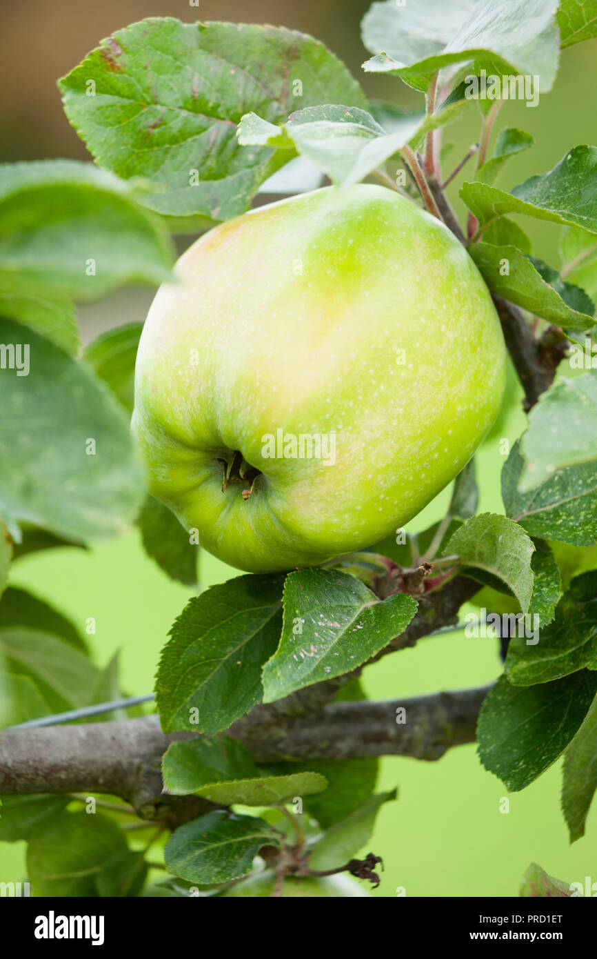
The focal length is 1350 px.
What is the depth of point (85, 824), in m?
0.33
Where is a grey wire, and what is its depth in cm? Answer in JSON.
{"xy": [83, 712], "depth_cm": 32.4}
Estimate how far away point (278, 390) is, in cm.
25.5
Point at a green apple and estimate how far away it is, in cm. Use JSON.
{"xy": [316, 377], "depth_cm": 25.4}
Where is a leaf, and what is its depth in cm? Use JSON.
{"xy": [196, 106], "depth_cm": 29.9}
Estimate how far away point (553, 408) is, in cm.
22.3
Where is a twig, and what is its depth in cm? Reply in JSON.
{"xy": [420, 181], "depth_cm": 29.2}
